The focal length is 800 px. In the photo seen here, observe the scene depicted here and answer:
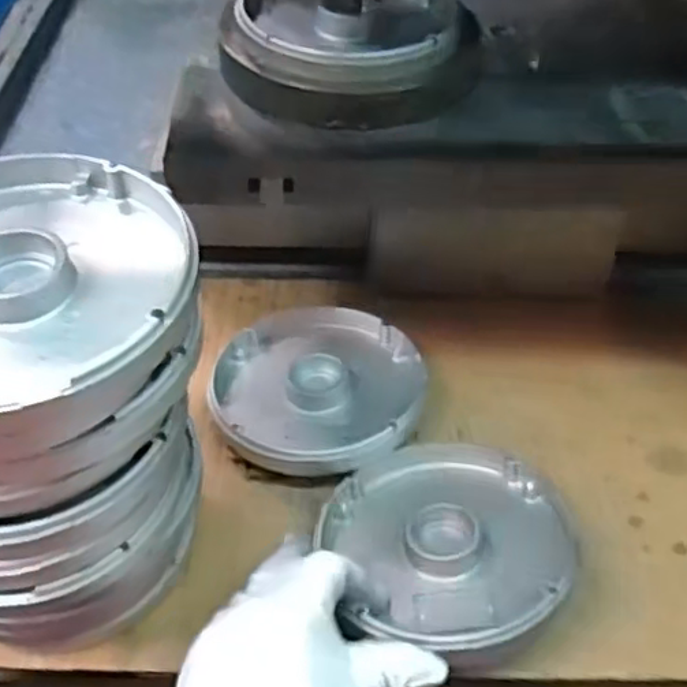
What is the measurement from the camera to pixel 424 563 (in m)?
0.444

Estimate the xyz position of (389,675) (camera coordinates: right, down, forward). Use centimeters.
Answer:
(2.2, 15.5, 38.5)

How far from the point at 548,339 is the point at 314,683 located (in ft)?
1.136

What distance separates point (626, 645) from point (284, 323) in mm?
301

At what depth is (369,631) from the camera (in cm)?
40.4

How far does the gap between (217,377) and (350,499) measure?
128mm

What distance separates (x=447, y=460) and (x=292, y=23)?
0.293 metres

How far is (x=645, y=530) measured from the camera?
492 millimetres

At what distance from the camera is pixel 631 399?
22.66 inches

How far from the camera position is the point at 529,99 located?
1.630ft

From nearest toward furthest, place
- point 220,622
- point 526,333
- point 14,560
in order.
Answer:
point 14,560, point 220,622, point 526,333

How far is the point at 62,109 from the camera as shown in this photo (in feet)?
3.389

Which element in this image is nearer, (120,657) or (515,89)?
(120,657)

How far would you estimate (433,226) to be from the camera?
55.3 cm

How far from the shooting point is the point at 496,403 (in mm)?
567

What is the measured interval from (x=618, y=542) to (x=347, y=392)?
0.188 meters

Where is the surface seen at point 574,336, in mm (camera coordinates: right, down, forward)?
(180, -6, 627)

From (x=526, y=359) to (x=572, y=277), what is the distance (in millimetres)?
70

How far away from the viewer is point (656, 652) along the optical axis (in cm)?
44.5

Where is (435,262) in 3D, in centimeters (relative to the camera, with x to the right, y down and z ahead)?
(6.6, -5.8, 58.1)

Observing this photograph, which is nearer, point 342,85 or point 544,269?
point 342,85

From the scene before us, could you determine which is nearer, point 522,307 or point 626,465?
point 626,465

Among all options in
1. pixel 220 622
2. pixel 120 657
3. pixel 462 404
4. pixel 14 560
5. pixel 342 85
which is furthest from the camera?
pixel 462 404
